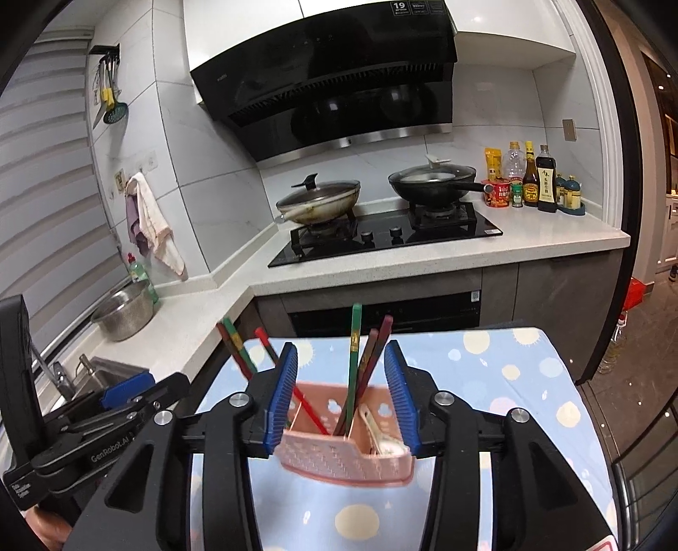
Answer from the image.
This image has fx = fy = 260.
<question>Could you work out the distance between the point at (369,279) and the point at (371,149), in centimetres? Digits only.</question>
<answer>68.7</answer>
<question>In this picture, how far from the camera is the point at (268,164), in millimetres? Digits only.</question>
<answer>1104</answer>
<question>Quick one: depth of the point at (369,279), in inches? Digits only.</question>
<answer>27.5</answer>
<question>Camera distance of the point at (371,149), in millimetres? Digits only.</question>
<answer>1054</answer>
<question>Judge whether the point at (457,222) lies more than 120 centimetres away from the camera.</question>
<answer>No.</answer>
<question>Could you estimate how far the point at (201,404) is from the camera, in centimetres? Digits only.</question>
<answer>44.1</answer>
